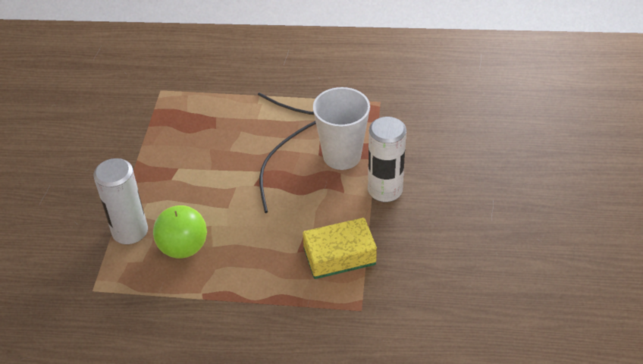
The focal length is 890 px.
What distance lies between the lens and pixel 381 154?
1.269 meters

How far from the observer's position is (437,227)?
1.311 meters

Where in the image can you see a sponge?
(340, 248)

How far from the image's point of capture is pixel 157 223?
1.254 meters

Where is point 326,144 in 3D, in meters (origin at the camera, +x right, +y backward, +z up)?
(0.008, -1.357, 0.057)

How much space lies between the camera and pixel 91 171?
1.408 metres

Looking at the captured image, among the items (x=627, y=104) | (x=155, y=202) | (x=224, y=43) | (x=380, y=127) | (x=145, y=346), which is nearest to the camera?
(x=145, y=346)

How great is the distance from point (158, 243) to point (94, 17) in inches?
63.57

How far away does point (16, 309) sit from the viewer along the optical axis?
123.2 centimetres

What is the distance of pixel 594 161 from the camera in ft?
4.573

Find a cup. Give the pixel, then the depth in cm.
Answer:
(341, 137), 132.9 cm

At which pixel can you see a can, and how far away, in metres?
[120,200], 1.230 metres

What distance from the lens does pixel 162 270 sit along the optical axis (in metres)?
1.271

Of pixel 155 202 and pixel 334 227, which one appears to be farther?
pixel 155 202

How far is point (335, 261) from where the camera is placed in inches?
48.60

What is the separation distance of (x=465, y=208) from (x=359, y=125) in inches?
7.96

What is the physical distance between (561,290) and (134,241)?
611 mm

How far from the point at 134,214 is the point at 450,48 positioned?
658 millimetres

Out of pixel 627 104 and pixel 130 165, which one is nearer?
pixel 130 165

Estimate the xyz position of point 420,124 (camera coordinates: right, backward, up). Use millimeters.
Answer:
(162, -1459, 94)
